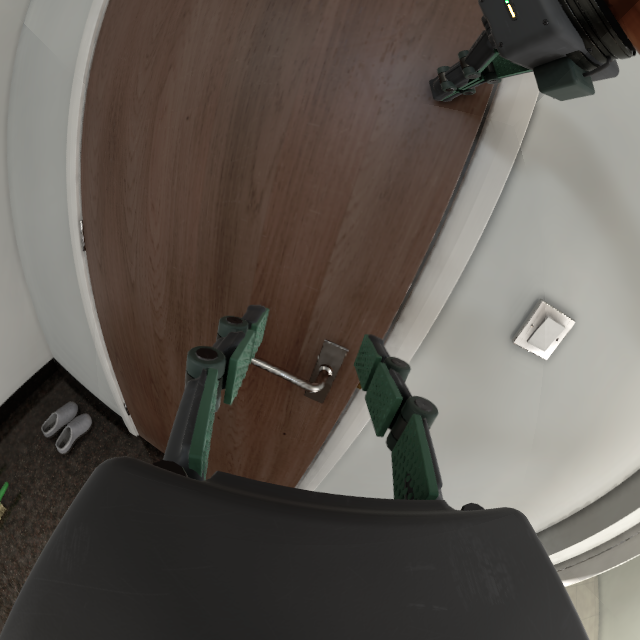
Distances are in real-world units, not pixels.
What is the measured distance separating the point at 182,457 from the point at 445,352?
0.45m

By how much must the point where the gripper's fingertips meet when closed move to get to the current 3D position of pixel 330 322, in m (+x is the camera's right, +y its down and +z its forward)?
(0.021, -0.014, 0.276)

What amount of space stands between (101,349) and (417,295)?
100.1cm

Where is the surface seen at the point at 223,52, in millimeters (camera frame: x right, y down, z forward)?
(-139, -387, 269)

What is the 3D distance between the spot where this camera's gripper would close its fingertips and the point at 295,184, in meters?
0.27

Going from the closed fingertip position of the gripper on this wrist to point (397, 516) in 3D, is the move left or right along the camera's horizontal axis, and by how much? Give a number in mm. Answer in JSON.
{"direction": "right", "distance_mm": 18}

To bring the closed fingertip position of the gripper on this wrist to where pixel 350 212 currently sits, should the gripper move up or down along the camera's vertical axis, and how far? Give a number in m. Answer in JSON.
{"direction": "up", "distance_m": 0.156}

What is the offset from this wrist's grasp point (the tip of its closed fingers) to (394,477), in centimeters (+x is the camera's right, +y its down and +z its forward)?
(3.4, 4.5, -6.9)

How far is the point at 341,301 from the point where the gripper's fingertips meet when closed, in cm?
25.7

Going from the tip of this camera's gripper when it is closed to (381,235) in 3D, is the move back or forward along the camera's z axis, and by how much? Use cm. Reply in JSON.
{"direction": "forward", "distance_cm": 18.2}

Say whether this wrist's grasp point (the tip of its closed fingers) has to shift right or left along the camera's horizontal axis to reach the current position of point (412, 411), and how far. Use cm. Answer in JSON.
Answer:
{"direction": "right", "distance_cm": 4.3}

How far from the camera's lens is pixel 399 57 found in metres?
0.23

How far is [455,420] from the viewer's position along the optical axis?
508mm

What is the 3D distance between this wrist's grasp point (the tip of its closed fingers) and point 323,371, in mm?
315

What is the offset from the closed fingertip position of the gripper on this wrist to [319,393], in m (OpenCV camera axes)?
(0.003, 0.120, 0.358)

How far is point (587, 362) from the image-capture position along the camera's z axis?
1.165ft

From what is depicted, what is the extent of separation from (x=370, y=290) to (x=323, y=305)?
0.08 m

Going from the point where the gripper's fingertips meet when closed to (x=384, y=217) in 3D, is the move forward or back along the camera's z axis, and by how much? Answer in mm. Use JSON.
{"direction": "forward", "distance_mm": 169}

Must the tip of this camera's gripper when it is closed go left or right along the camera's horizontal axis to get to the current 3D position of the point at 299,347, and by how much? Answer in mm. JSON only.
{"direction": "left", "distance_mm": 31}

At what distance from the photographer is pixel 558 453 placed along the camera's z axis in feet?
1.56
